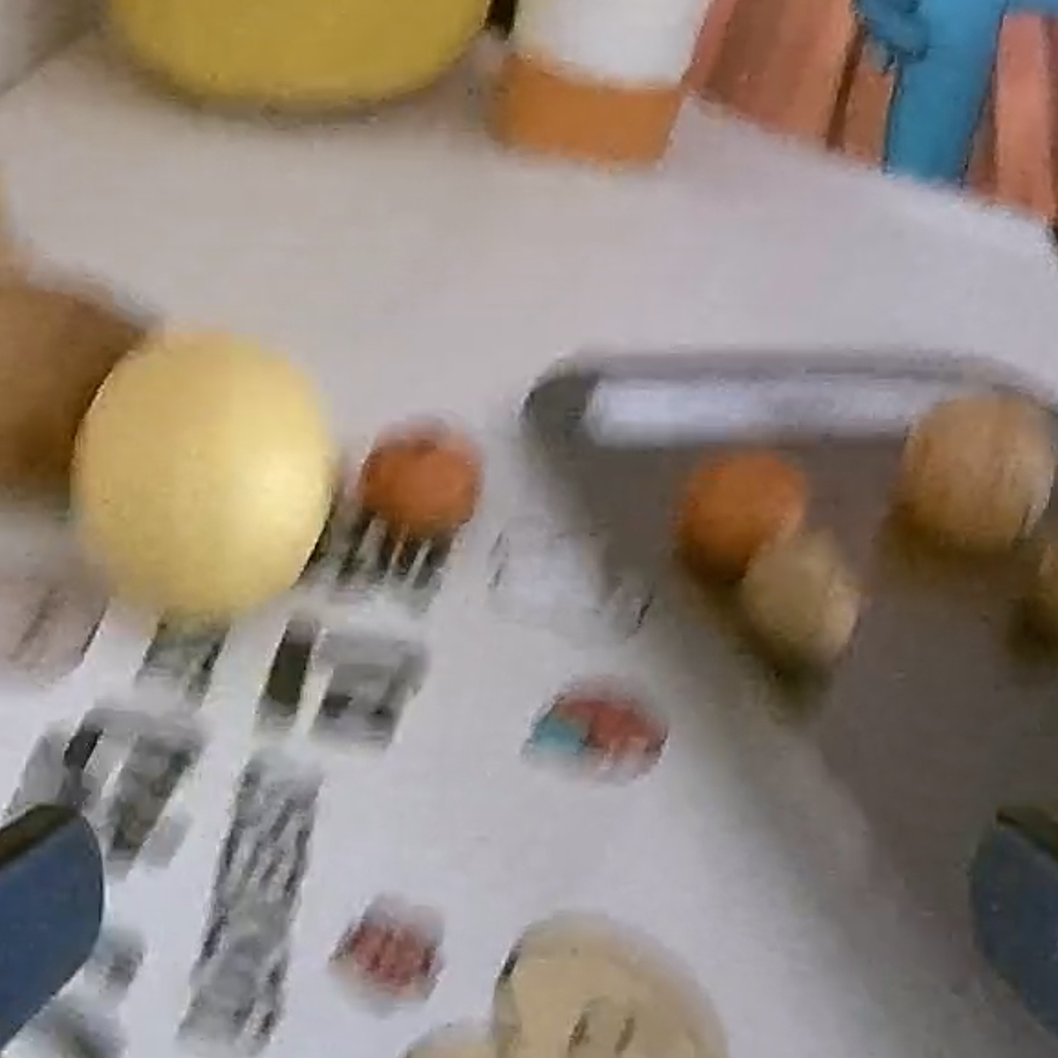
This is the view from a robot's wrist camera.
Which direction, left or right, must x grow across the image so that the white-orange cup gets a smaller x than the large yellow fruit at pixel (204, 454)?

left

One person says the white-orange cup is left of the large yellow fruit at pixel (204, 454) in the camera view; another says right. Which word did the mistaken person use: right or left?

left

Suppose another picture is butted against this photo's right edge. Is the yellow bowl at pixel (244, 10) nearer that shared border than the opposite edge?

no

